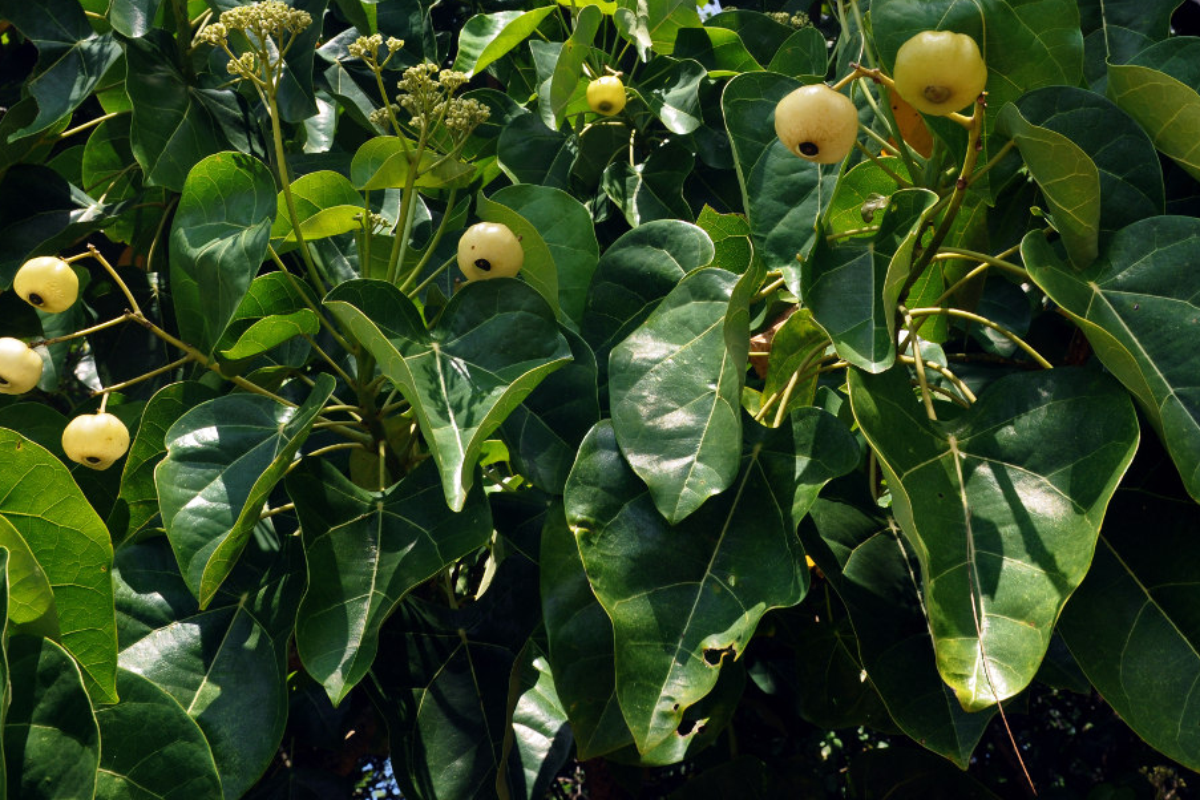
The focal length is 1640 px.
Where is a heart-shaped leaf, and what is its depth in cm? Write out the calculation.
Position in the image: (697, 564)
Opposite edges: (617, 698), (803, 409)
Size in the image = sqrt((803 - 617)**2 + (698 - 409)**2) = 344 px
Actual size ~ 14.5 cm
Depth = focal length * actual size / size in the image = 1640 * 14.5 / 344 = 69.1 cm
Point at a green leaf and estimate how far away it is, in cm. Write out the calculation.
Position in the image: (1001, 506)
Opposite edges: (984, 706), (1010, 375)
Size in the image = sqrt((1010 - 984)**2 + (706 - 375)**2) = 332 px
Actual size ~ 13.4 cm
Depth = focal length * actual size / size in the image = 1640 * 13.4 / 332 = 66.2 cm
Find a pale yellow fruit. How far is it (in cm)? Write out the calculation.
Position in the image: (940, 72)
Opposite edges: (895, 72), (988, 71)
Size in the image = sqrt((988 - 895)**2 + (72 - 71)**2) = 93 px
Actual size ~ 3.7 cm
Depth = focal length * actual size / size in the image = 1640 * 3.7 / 93 = 65.2 cm
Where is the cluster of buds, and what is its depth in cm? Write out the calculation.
Position in the image: (257, 40)
Opposite edges: (193, 45), (308, 25)
Size in the image = sqrt((308 - 193)**2 + (45 - 25)**2) = 117 px
Actual size ~ 5.8 cm
Depth = focal length * actual size / size in the image = 1640 * 5.8 / 117 = 81.3 cm
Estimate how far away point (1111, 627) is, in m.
0.68
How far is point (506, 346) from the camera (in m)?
0.76
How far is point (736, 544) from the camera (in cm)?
70.2
